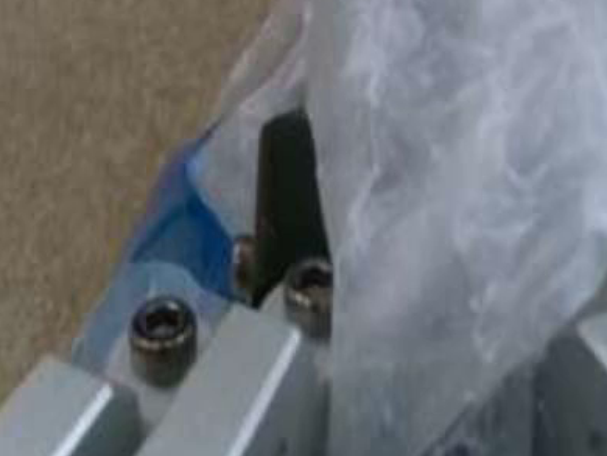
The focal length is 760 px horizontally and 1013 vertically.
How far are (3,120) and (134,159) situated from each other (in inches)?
2.18

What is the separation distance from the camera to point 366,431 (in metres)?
0.095

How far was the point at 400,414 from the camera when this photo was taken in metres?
0.094

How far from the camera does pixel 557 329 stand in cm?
9.2

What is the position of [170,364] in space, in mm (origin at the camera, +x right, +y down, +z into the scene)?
(-16, 12, 93)

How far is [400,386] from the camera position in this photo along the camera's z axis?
95 millimetres

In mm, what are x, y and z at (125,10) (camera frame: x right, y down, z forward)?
(-80, -73, 336)

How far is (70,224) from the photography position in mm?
315

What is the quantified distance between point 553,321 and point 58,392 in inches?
2.23

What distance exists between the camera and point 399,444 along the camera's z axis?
94mm

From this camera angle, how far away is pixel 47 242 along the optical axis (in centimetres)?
31.2

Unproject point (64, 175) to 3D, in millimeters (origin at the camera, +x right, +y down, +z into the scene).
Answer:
(-100, -17, 317)

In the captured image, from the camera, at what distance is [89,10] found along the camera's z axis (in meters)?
0.333

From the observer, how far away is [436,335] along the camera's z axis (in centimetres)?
9.5
